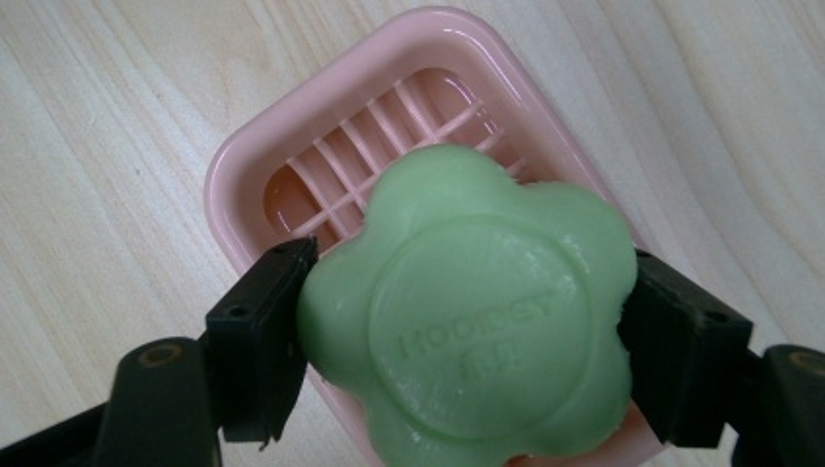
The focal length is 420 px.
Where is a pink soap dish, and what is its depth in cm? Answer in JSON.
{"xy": [430, 84], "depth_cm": 11.2}
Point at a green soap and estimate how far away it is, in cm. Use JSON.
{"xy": [460, 308], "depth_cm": 6.8}
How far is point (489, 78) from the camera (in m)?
0.10
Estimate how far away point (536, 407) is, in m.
0.07
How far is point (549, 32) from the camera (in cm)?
13.1
